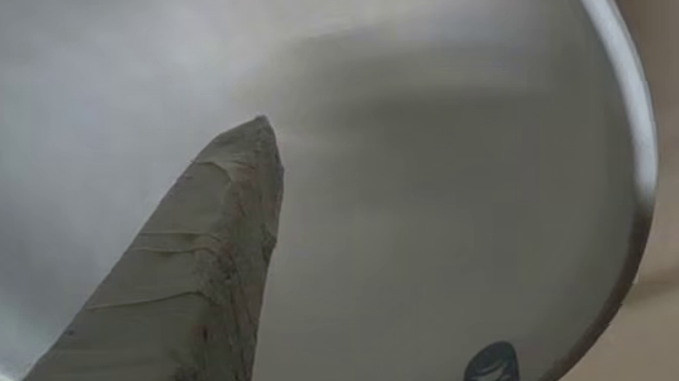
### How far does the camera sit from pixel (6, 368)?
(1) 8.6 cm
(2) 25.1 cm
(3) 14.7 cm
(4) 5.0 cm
3

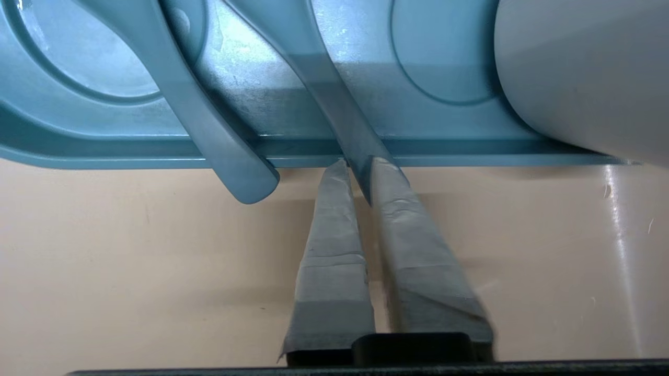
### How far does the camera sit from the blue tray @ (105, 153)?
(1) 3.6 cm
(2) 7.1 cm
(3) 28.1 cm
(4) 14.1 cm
4

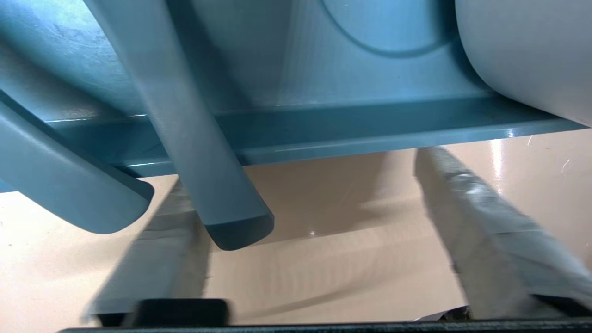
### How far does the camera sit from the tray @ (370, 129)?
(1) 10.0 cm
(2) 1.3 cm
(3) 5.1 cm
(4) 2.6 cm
1

